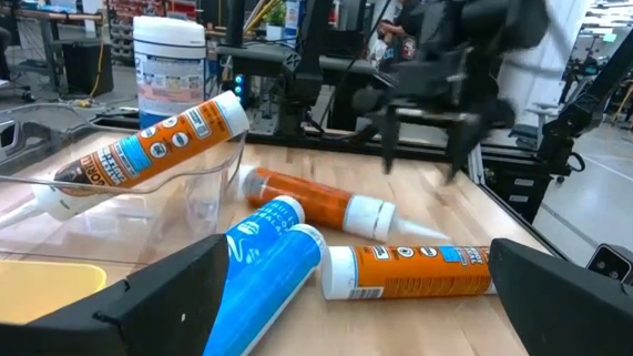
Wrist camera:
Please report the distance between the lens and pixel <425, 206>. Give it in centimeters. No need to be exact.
Depth: 55 cm.

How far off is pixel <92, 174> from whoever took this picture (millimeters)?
I'd estimate 342 mm.

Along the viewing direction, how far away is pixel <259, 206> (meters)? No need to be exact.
I'd estimate 0.46 m.

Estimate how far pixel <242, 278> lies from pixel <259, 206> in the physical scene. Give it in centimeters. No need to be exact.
approx 19 cm

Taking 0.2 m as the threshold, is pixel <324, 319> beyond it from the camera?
yep

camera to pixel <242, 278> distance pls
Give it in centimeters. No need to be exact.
28 cm.

